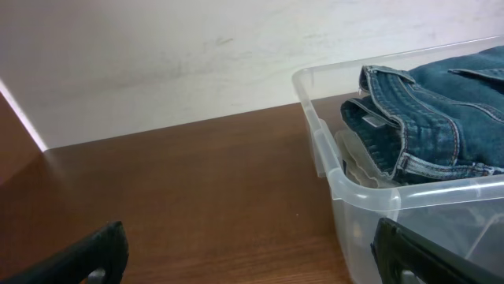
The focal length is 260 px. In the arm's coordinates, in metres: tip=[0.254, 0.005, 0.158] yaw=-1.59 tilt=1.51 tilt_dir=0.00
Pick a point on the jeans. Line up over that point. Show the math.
Jeans: at (425, 118)
Spot straight below the gripper: below the image
Offset right in the image ≈ 0.137 m
Offset up in the image ≈ 0.123 m
Image right, in the arm's axes = (cos(yaw), sin(yaw)) = (cos(-1.59), sin(-1.59)) = (-0.019, -1.000)
Image up, in the arm's axes = (-sin(yaw), cos(yaw)) = (1.000, -0.019)
Move = offset right × image right + offset up × image up = 0.137 × (-0.019, -1.000) + 0.123 × (1.000, -0.019) = (0.120, -0.139) m
New position = tip + move = (0.254, 0.005) + (0.120, -0.139) = (0.374, -0.134) m
Distance to move = √(0.120² + (-0.139)²) = 0.184 m
Lined up already (within 0.02 m)? 0.184 ≥ 0.02, so no
